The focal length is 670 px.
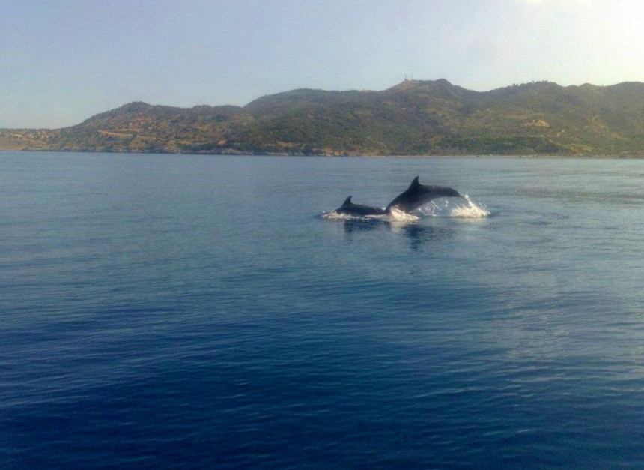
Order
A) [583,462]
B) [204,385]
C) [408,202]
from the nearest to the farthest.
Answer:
1. [583,462]
2. [204,385]
3. [408,202]

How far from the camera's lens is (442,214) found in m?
50.3

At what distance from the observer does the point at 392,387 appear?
1590cm

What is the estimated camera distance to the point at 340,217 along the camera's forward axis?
4741cm

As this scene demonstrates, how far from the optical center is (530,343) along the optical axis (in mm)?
19266

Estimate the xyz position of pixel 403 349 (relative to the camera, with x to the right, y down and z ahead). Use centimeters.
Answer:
(225, 317, 1858)

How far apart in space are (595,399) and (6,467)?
12.4 m

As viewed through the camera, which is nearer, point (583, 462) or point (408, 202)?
point (583, 462)

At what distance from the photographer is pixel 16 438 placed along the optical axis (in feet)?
43.8

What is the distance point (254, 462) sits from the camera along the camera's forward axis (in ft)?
40.8

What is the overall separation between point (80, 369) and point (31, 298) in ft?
27.5

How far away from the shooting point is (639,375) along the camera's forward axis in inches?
656

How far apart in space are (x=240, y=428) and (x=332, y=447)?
202 centimetres

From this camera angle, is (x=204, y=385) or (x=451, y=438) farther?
(x=204, y=385)

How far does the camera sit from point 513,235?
39781mm

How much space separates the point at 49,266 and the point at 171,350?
1371 cm

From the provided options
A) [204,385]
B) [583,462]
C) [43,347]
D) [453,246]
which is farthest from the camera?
[453,246]

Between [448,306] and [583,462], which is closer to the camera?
[583,462]

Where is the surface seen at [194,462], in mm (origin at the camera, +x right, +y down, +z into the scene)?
(-2372, 4215, 12477)

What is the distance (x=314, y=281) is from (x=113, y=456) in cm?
1525

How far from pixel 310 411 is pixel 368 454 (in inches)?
87.1

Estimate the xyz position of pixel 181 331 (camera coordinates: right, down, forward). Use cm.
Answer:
(-425, 292, 2033)

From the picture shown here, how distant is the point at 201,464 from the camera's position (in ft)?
40.7
